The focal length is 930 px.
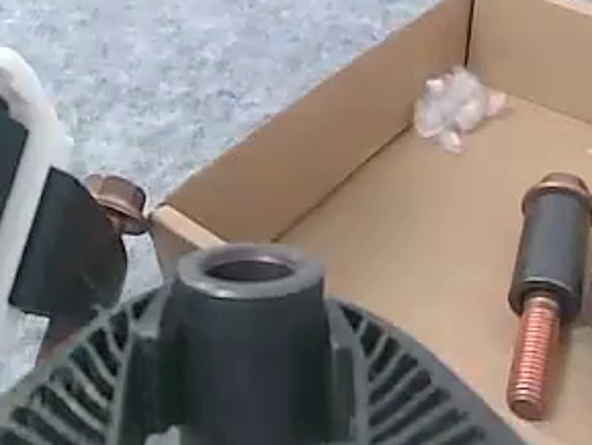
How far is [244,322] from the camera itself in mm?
115

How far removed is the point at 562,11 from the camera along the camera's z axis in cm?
27.7

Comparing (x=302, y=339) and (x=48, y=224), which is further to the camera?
(x=48, y=224)

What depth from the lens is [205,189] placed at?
233 millimetres

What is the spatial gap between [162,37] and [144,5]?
0.028 meters

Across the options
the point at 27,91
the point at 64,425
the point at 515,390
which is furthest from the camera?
the point at 515,390

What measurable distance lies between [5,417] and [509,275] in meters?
0.177

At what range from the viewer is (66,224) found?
0.155m

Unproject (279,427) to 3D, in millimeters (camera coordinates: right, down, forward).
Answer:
(-2, 26, 121)

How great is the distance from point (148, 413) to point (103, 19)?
27.5 cm

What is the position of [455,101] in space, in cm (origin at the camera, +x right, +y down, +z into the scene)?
(5.0, -3.8, 29.1)

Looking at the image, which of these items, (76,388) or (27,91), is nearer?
(76,388)

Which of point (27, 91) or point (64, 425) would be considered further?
point (27, 91)

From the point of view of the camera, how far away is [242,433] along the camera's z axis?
0.120m

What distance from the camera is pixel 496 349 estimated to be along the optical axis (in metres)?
0.235

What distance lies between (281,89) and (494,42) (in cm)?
7.4

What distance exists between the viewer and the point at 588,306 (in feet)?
0.790

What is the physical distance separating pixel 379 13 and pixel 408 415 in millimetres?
273

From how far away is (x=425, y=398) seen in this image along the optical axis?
104 mm

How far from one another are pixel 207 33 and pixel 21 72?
215mm

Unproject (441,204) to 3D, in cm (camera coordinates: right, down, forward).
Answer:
(4.2, -0.5, 27.3)

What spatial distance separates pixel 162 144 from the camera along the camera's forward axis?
0.303 meters

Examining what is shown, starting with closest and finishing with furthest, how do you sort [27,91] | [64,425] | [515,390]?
1. [64,425]
2. [27,91]
3. [515,390]
